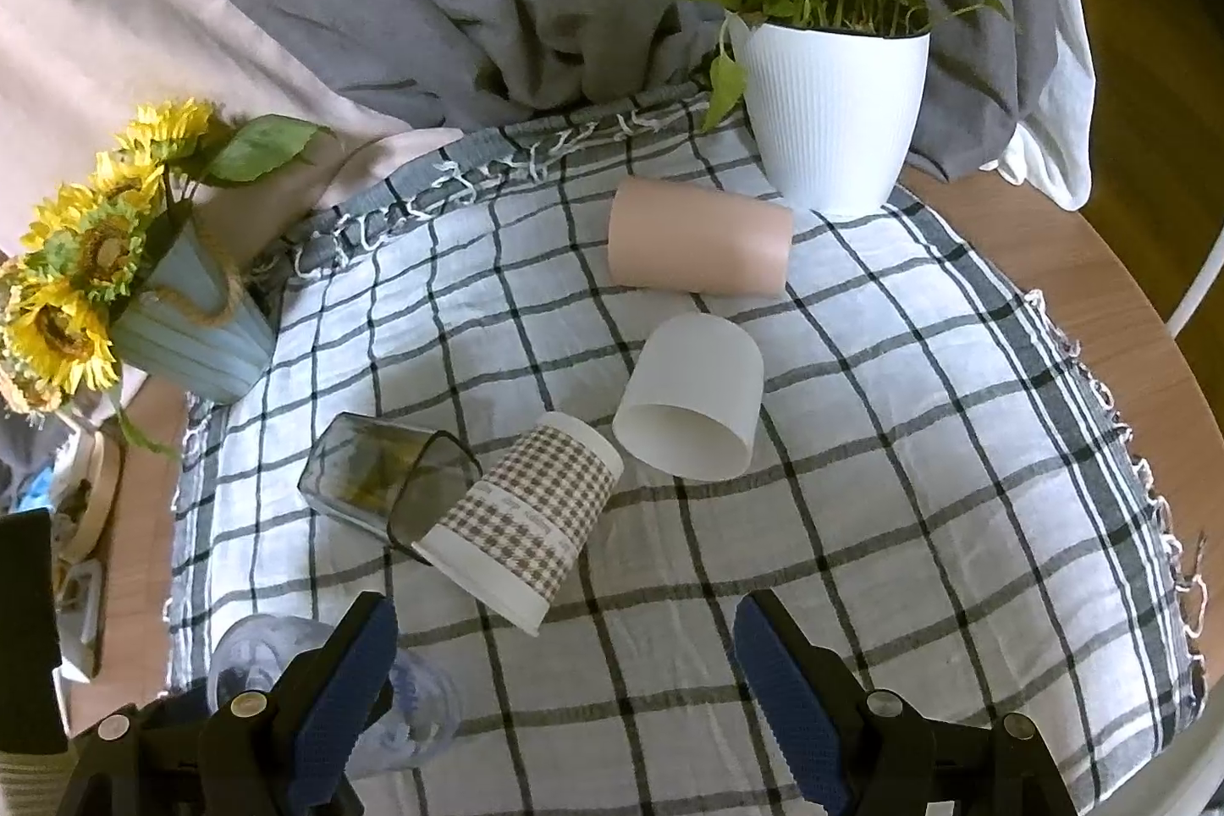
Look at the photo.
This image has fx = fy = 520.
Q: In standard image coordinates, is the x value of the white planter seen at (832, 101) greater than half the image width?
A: yes
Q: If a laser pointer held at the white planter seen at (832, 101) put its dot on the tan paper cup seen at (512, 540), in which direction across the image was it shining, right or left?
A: left
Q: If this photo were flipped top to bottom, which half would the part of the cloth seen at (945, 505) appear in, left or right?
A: right
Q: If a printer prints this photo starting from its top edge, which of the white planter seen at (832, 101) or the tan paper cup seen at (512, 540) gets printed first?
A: the white planter
